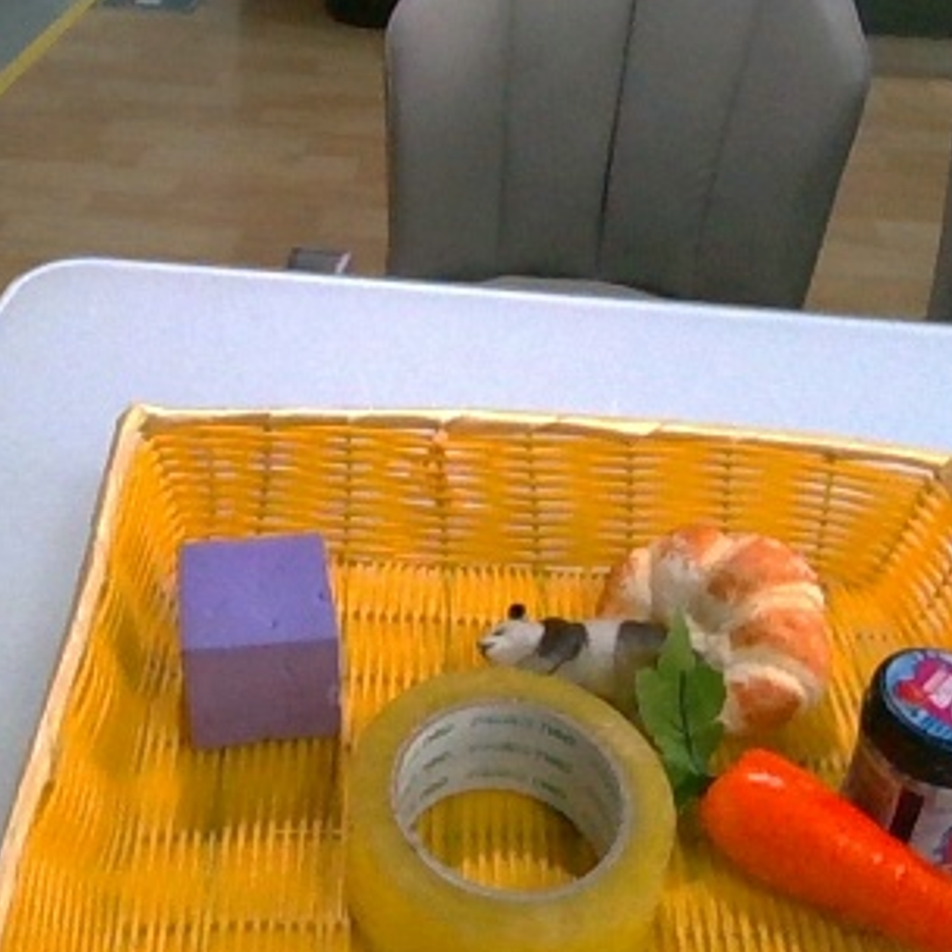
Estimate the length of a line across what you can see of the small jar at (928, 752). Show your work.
True size: about 6.4 cm
Edge pixels: (908, 839), (951, 653)
Size in pixels = sqrt((951 - 908)^2 + (839 - 653)^2) = 191 px
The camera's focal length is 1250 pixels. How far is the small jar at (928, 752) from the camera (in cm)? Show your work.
Depth = focal length * true size / size in pixels = 1250 * 6.4 / 191 = 41.9 cm
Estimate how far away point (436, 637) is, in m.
0.545
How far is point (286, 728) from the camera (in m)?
0.488
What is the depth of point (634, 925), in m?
0.388
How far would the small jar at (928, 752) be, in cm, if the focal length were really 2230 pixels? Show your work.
Depth = focal length * true size / size in pixels = 2230 * 6.4 / 191 = 74.7 cm
